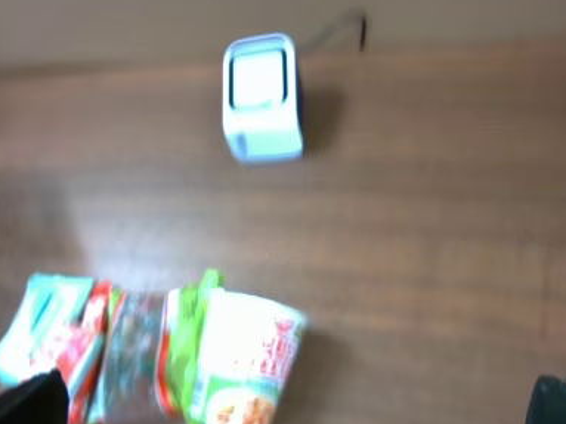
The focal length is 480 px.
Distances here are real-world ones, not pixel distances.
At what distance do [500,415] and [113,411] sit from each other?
353mm

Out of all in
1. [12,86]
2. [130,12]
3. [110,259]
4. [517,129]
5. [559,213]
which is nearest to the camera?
[559,213]

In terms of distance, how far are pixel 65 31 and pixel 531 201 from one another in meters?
0.697

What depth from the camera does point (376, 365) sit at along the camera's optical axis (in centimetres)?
43.4

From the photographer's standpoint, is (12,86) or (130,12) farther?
(12,86)

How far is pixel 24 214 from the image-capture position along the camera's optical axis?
2.165ft

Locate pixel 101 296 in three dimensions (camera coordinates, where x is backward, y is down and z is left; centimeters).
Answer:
(-53.3, 9.3, 20.0)

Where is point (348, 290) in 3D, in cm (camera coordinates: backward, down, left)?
(-48.0, 7.9, -6.6)

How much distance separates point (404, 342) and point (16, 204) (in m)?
0.555

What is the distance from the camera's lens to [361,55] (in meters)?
0.644

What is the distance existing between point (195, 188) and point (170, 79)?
8.62 inches

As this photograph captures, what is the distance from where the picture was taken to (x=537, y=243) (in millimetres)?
452

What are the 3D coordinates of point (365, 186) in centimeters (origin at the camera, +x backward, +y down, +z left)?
(-53.6, -2.8, -9.3)

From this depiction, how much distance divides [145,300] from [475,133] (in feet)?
1.335

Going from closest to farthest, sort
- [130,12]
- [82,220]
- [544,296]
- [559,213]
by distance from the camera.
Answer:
1. [544,296]
2. [559,213]
3. [82,220]
4. [130,12]

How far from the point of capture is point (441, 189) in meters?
0.508

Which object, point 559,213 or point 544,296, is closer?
point 544,296

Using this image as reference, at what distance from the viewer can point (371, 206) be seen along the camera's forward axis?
522 mm

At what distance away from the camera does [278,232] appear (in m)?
0.536

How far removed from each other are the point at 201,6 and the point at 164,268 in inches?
13.92

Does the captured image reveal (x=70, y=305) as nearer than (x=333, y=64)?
Yes

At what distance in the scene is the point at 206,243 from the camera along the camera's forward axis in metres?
0.555

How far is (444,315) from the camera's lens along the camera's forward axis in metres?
0.441
